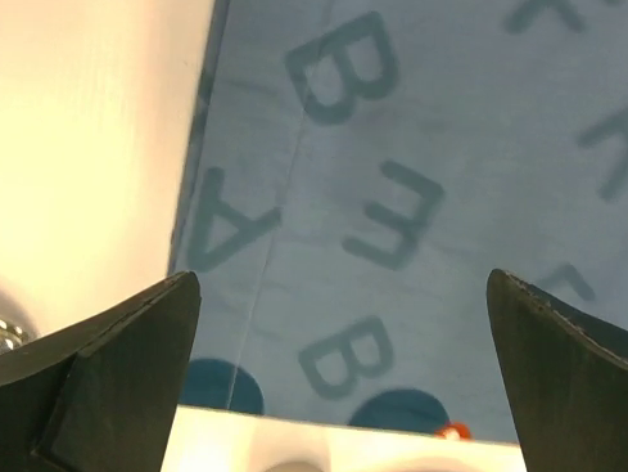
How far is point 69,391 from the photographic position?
0.084 m

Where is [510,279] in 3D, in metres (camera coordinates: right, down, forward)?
(0.052, 0.012, 0.132)

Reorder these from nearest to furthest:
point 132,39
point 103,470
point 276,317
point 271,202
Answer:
point 103,470, point 132,39, point 271,202, point 276,317

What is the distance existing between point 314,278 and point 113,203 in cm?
11.7

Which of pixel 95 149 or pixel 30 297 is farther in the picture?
pixel 30 297

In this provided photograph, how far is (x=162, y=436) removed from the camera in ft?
0.410

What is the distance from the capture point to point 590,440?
8.6cm

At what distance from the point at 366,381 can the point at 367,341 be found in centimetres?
2.9

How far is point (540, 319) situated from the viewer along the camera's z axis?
10.8 centimetres

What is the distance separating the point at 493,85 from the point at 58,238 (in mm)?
251

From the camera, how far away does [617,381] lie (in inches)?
3.03

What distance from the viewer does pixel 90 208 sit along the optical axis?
0.272 meters

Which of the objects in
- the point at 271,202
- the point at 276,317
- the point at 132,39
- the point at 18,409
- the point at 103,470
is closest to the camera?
the point at 18,409

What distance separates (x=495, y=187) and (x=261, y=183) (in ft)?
0.440

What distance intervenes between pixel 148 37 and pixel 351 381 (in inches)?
9.01

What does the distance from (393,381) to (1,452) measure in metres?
0.279

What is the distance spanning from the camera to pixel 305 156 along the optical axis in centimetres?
27.1

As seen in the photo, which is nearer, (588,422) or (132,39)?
(588,422)

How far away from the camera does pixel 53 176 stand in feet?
0.870

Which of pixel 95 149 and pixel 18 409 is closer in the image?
pixel 18 409

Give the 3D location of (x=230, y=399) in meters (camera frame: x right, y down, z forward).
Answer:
(-0.051, 0.101, 0.316)

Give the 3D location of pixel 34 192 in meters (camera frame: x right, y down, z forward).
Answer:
(-0.146, -0.023, 0.267)

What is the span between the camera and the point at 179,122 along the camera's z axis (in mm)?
262
